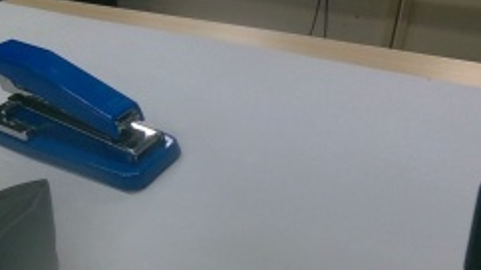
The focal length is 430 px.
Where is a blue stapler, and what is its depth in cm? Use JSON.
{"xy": [66, 122], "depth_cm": 26.3}
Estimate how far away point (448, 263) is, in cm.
19.6
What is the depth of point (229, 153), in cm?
27.0
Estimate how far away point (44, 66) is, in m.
0.256
